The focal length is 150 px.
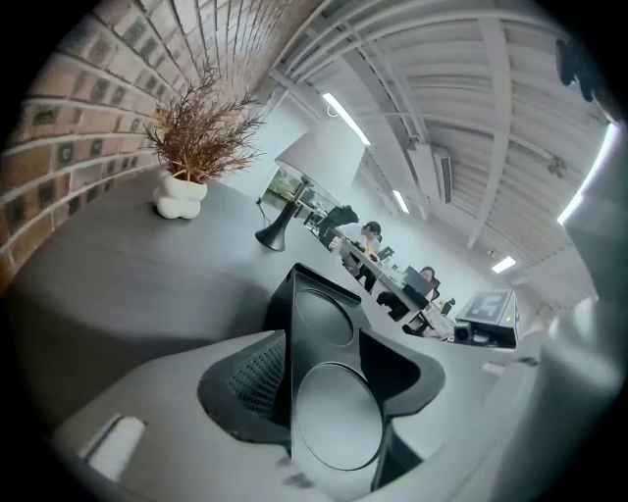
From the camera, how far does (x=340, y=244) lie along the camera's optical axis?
6.174ft

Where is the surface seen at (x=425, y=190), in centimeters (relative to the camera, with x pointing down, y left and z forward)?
(-136.4, -234.7, 265.2)

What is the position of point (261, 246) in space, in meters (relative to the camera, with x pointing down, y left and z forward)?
(-0.018, 0.143, 0.368)

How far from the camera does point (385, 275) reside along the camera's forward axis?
4.432ft

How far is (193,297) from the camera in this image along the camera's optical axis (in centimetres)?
14.8

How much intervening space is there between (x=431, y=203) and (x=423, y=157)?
190.8 cm

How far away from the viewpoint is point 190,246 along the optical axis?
0.676ft

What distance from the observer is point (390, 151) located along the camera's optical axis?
2.368 m

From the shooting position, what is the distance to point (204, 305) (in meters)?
0.151

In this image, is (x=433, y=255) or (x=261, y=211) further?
(x=433, y=255)

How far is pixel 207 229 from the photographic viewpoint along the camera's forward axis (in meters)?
0.273

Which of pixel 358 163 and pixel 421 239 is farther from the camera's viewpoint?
pixel 421 239

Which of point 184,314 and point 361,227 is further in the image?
point 361,227

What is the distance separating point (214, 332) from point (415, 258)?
456.2 centimetres

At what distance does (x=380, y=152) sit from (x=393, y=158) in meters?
0.333

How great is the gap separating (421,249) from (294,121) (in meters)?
4.464

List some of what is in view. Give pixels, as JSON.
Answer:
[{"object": "tray", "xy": [330, 392]}]

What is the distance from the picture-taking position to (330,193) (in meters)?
0.310
